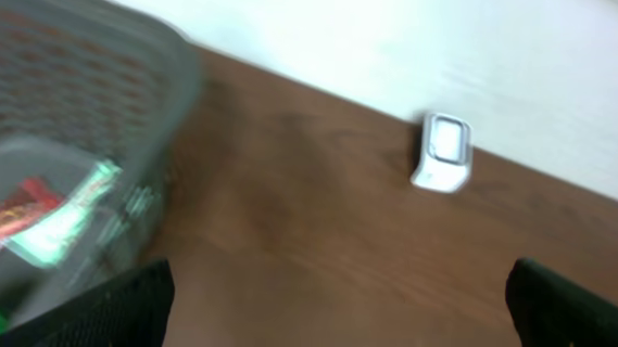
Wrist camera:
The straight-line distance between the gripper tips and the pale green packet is 0.439 meters.
